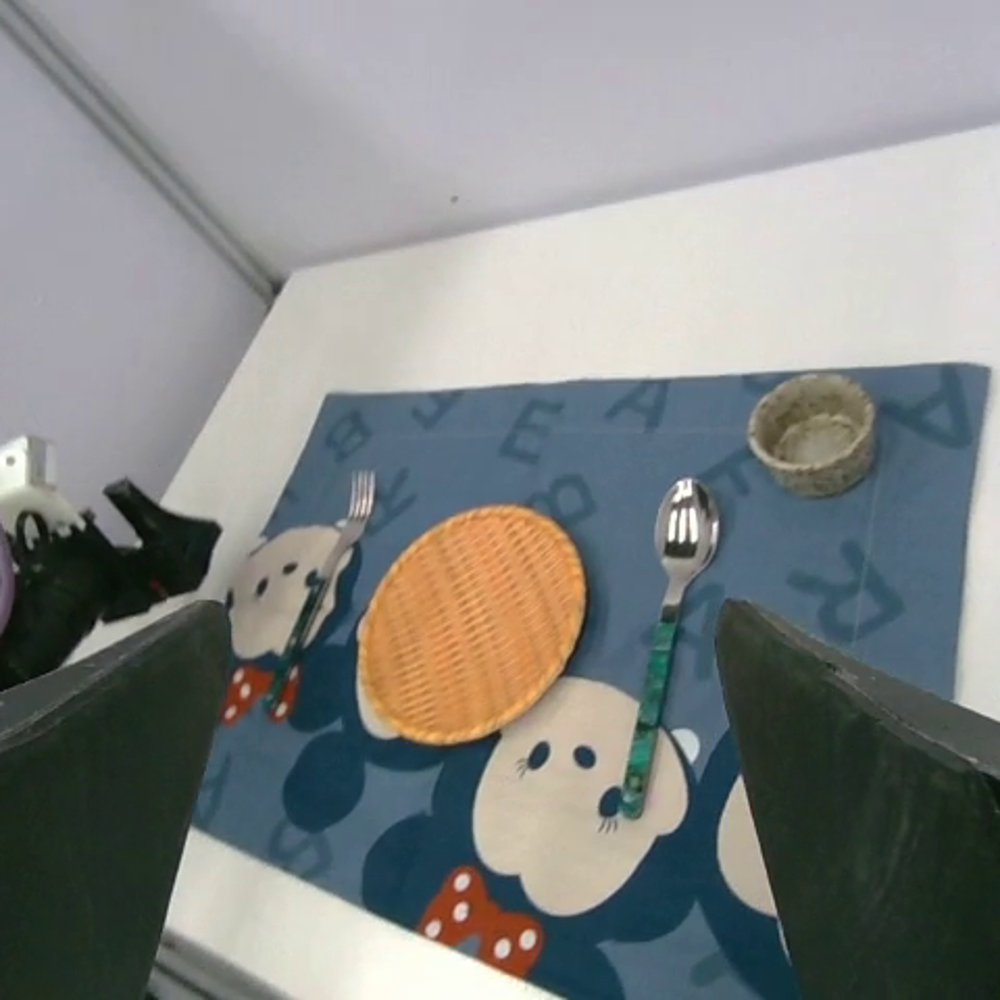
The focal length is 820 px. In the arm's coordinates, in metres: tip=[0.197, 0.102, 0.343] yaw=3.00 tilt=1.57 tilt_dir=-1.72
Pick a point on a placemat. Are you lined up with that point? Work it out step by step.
Placemat: pixel (488, 844)
Where the gripper would land if it went straight down: (823, 958)
Error right in the picture ≈ -0.175 m
Error up in the picture ≈ 0.079 m
Picture right, in the arm's axes = (cos(yaw), sin(yaw)) = (cos(3.00), sin(3.00)) = (-0.990, 0.141)
Picture up, in the arm's axes = (-sin(yaw), cos(yaw)) = (-0.141, -0.990)
Move = error right × picture right + error up × picture up = -0.175 × (-0.990, 0.141) + 0.079 × (-0.141, -0.990) = (0.162, -0.103) m
New position = tip + move = (0.197, 0.102) + (0.162, -0.103) = (0.359, -0.001) m
Length of the move = √(0.162² + (-0.103)²) = 0.192 m
Lined up (within 0.02 m)? 0.192 ≥ 0.02, so no
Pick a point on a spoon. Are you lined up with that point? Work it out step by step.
Spoon: pixel (688, 511)
Where the gripper would land if it went straight down: (823, 958)
Error right in the picture ≈ -0.014 m
Error up in the picture ≈ 0.251 m
Picture right, in the arm's axes = (cos(yaw), sin(yaw)) = (cos(3.00), sin(3.00)) = (-0.990, 0.141)
Picture up, in the arm's axes = (-sin(yaw), cos(yaw)) = (-0.141, -0.990)
Move = error right × picture right + error up × picture up = -0.014 × (-0.990, 0.141) + 0.251 × (-0.141, -0.990) = (-0.022, -0.250) m
New position = tip + move = (0.197, 0.102) + (-0.022, -0.250) = (0.175, -0.148) m
Length of the move = √((-0.022)² + (-0.250)²) = 0.251 m
Lined up (within 0.02 m)? 0.251 ≥ 0.02, so no
